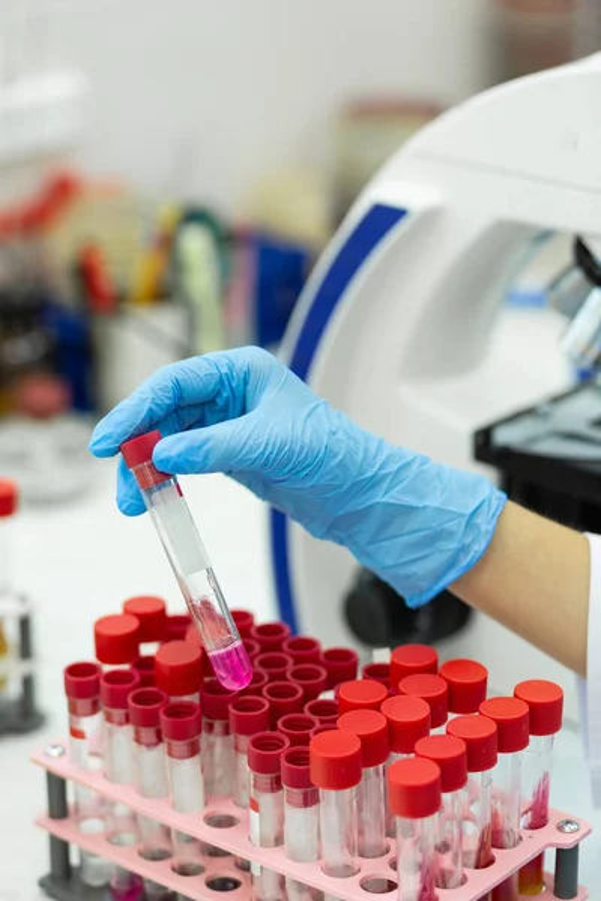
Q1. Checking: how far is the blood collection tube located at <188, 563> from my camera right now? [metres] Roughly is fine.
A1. The depth is 0.89 m.

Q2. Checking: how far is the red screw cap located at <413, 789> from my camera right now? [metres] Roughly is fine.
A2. The depth is 0.82 m.

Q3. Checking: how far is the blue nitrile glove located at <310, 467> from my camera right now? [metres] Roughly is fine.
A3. The depth is 0.93 m.

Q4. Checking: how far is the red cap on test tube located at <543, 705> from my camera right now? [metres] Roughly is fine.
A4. The depth is 0.88 m.

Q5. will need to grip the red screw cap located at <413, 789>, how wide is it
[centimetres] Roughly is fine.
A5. Around 2 cm across.

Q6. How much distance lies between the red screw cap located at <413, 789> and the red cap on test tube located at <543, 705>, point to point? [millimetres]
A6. Estimated: 84 mm.

